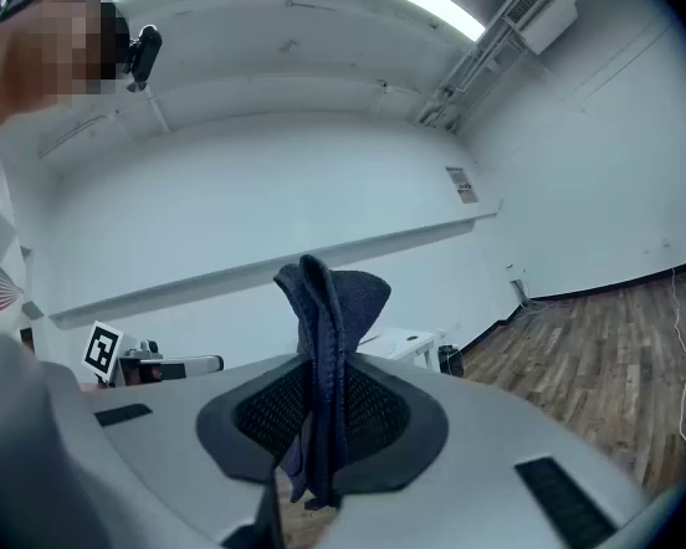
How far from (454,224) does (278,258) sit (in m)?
2.108

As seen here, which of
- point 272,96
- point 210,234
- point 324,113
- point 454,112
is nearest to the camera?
point 210,234

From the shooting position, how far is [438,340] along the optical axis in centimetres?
177.9

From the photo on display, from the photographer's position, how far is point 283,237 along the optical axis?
135.1 centimetres

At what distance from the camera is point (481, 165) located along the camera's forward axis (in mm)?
2300

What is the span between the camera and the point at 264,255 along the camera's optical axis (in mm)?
1285

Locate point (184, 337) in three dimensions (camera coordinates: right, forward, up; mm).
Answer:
(-1203, 1138, -507)

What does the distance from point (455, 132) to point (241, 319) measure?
156.49 inches

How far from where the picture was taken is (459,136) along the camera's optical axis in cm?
239.9

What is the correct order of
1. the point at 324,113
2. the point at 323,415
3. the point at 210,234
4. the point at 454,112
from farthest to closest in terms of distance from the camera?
1. the point at 454,112
2. the point at 324,113
3. the point at 210,234
4. the point at 323,415

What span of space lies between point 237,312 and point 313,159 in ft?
4.887

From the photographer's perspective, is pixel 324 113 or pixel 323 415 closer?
pixel 323 415

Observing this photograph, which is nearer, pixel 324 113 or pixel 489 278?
pixel 324 113

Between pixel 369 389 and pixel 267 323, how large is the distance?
1444 millimetres

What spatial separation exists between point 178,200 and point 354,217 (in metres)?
1.500

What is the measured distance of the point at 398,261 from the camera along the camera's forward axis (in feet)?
5.892

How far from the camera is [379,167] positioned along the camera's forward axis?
5.767 feet

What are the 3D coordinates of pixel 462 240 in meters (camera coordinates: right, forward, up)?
(1.512, 2.140, 0.408)

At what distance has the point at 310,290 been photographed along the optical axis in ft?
0.328

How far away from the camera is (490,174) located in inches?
87.79

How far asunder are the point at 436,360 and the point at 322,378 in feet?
3.506

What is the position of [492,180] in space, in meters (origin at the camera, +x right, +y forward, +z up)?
(2.275, 2.228, 1.355)
